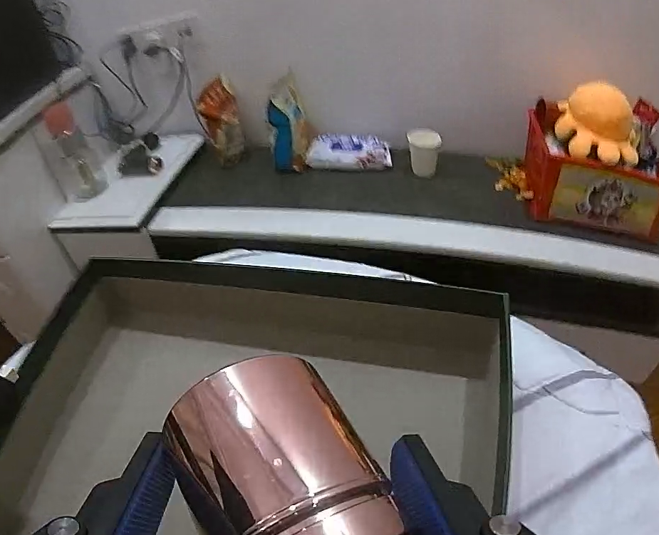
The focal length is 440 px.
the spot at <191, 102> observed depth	1.082 m
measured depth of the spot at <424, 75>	0.930 m
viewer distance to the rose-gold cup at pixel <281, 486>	0.081 m
